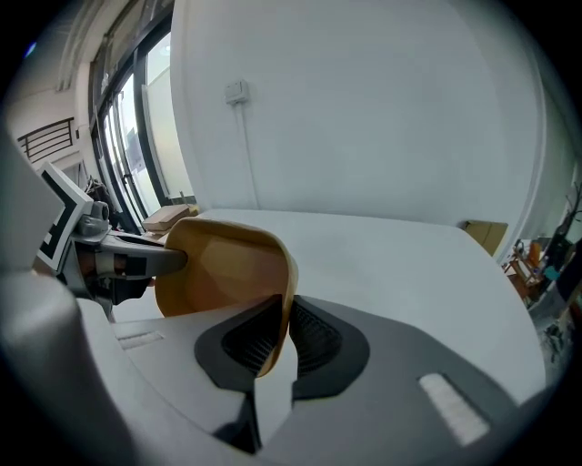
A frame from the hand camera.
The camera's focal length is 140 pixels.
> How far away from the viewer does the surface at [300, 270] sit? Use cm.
28.9 centimetres
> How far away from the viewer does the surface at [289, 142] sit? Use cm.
45.5 centimetres
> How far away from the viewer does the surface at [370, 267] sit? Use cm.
26.8 centimetres
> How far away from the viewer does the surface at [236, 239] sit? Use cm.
15.1 centimetres
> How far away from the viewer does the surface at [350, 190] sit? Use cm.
49.7 centimetres
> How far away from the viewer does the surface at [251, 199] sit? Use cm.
61.5 centimetres
